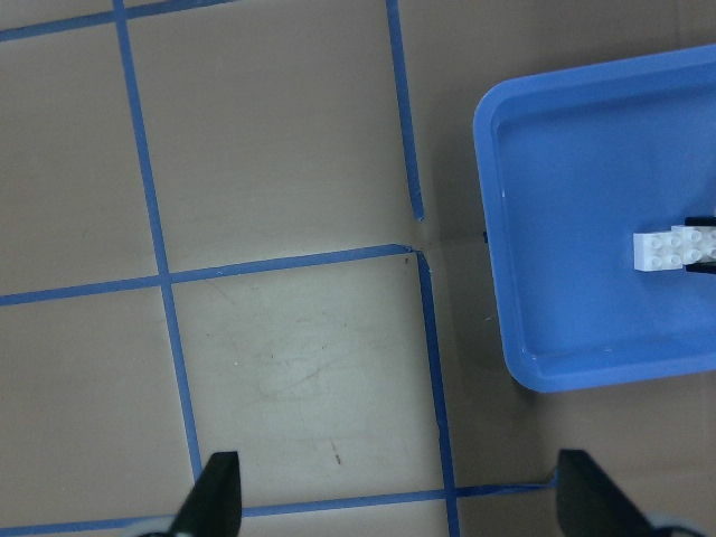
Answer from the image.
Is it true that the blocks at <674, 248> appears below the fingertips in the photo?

no

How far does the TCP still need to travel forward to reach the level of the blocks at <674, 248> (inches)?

11.2 inches

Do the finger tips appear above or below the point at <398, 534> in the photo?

above

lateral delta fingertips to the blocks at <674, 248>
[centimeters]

right by 24.9 centimeters

